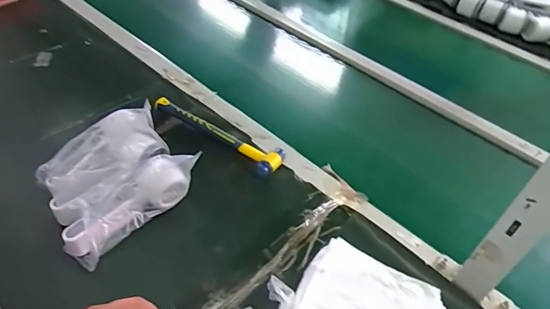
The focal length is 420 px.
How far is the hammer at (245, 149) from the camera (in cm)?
68.6
